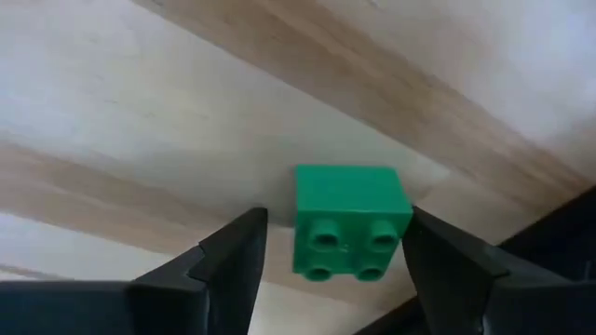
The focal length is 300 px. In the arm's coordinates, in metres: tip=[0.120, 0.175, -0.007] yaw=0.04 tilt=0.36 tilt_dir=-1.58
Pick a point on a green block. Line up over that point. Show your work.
Green block: pixel (352, 221)
Going straight down, the gripper lands at: (331, 220)
Offset right in the image ≈ 0.004 m
Offset up in the image ≈ 0.021 m
Image right, in the arm's axes = (cos(yaw), sin(yaw)) = (cos(0.04), sin(0.04)) = (0.999, 0.040)
Image up, in the arm's axes = (-sin(yaw), cos(yaw)) = (-0.040, 0.999)
Move = offset right * image right + offset up * image up = 0.004 * (0.999, 0.040) + 0.021 * (-0.040, 0.999) = (0.003, 0.021) m
New position = tip + move = (0.120, 0.175) + (0.003, 0.021) = (0.123, 0.196) m
Distance to move = sqrt(0.003^2 + 0.021^2) = 0.021 m
Lined up before the move (within 0.02 m)? 0.021 >= 0.02, so no
